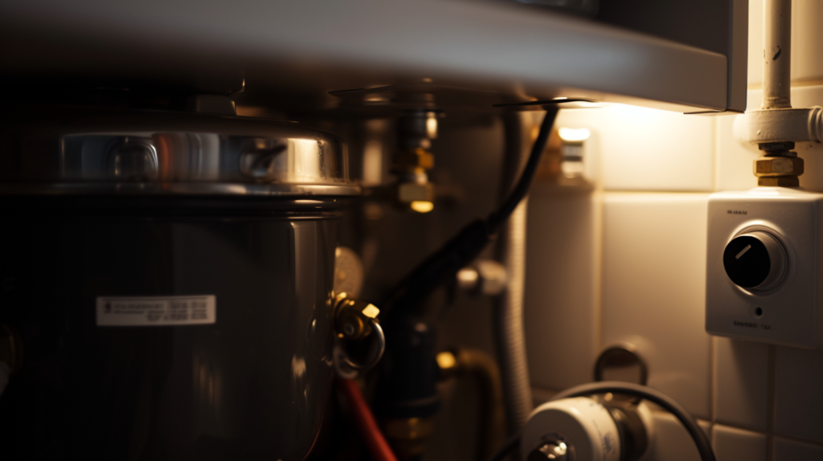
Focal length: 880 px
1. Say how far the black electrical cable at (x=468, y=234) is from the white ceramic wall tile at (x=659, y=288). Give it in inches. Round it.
Approx. 6 inches
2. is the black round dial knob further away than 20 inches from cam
Yep
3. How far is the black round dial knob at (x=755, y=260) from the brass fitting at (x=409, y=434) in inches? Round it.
Approx. 11 inches
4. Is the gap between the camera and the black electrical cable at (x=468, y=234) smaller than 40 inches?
Yep
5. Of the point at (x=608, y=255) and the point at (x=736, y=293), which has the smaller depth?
The point at (x=736, y=293)
